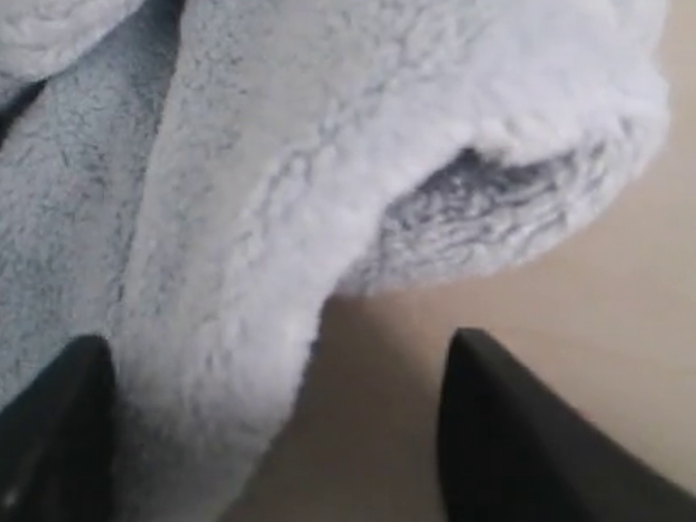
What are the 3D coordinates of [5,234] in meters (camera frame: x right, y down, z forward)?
(-0.054, -0.004, 0.131)

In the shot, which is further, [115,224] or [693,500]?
[115,224]

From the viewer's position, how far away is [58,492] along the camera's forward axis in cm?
9.2

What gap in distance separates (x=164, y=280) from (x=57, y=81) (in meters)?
0.061

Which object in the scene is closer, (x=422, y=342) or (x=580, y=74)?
(x=580, y=74)

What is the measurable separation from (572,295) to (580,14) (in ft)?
0.175

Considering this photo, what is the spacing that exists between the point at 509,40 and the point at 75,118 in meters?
0.080

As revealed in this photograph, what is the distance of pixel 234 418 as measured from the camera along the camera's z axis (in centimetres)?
9.2

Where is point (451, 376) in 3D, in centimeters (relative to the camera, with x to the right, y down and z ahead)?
(1.3, 1.5, 11.2)

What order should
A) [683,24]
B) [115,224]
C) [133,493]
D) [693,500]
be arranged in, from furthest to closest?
[683,24], [115,224], [133,493], [693,500]

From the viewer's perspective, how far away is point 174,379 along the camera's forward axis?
0.094 m

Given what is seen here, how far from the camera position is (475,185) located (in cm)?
10.5

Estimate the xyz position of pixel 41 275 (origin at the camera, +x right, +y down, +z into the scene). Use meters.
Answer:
(-0.047, 0.002, 0.127)

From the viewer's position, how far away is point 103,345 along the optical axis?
10.8cm

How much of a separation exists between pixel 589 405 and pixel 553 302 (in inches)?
0.65

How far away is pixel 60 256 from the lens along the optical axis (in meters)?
0.128

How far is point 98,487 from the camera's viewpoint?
0.354 ft

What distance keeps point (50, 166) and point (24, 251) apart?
0.049ft

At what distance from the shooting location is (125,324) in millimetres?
107

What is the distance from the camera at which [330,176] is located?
0.276 ft

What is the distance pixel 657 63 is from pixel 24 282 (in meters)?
0.112

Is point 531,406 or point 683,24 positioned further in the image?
point 683,24

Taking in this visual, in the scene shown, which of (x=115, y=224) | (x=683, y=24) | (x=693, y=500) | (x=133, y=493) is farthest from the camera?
(x=683, y=24)
